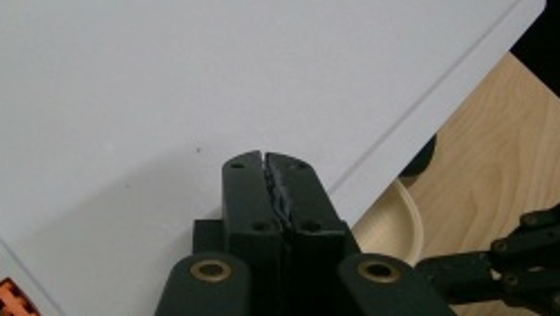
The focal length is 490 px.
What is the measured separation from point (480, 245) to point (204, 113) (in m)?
0.32

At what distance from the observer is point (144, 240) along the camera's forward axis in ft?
0.33

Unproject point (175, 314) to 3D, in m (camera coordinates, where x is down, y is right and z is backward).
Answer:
(0.020, -0.013, -0.060)

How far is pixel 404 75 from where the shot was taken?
0.16m

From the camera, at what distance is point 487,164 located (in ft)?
1.43

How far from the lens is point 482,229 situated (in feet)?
1.29

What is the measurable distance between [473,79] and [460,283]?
0.13 metres

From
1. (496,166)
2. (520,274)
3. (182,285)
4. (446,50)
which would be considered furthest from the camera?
(496,166)

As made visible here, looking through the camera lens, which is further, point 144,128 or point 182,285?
point 144,128

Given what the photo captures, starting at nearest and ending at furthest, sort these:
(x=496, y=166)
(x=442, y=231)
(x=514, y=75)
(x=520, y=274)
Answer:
1. (x=520, y=274)
2. (x=442, y=231)
3. (x=496, y=166)
4. (x=514, y=75)

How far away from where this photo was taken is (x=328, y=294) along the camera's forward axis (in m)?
0.08

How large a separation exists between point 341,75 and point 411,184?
25.2cm

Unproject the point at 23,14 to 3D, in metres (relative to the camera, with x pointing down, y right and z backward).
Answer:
(-0.035, -0.062, -0.113)

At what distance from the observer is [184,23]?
13.4 cm

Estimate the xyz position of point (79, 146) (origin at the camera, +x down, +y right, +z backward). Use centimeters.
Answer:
(-0.3, -4.5, -10.4)

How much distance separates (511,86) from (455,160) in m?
0.14

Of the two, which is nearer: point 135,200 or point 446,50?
point 135,200

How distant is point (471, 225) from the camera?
0.39 meters

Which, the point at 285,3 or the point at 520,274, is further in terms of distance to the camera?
the point at 520,274

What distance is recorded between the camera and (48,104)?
0.344 ft

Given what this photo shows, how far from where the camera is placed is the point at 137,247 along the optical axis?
0.324 ft

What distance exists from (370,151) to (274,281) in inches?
2.74

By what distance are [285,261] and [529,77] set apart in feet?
1.72
